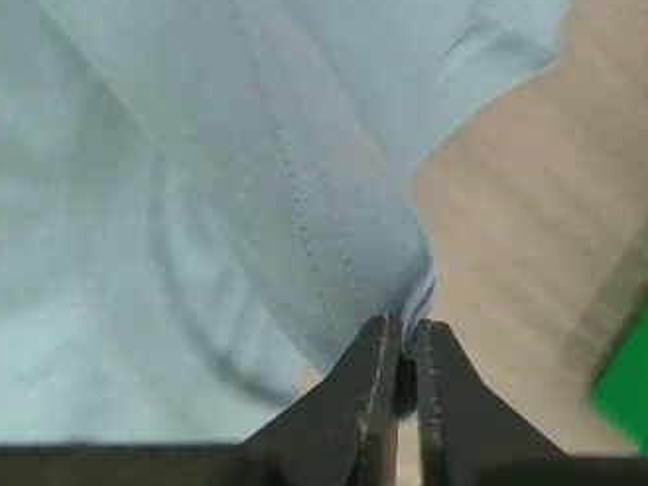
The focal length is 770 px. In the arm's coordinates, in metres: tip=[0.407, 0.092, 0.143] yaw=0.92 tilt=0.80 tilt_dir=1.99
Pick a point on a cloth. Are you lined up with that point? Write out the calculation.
Cloth: pixel (138, 32)
Spot straight below the gripper: (250, 228)
Gap right in the image ≈ -0.037 m
Gap up in the image ≈ 0.061 m
Image right, in the arm's axes = (cos(yaw), sin(yaw)) = (cos(0.92), sin(0.92)) = (0.606, 0.796)
Image up, in the arm's axes = (-sin(yaw), cos(yaw)) = (-0.796, 0.606)
Move = gap right * image right + gap up * image up = -0.037 * (0.606, 0.796) + 0.061 * (-0.796, 0.606) = (-0.071, 0.008) m
Target = tip + move = (0.407, 0.092) + (-0.071, 0.008) = (0.336, 0.100) m
Length of the move = sqrt((-0.071)^2 + 0.008^2) = 0.071 m
Lined up (within 0.02 m)? 0.071 >= 0.02, so no
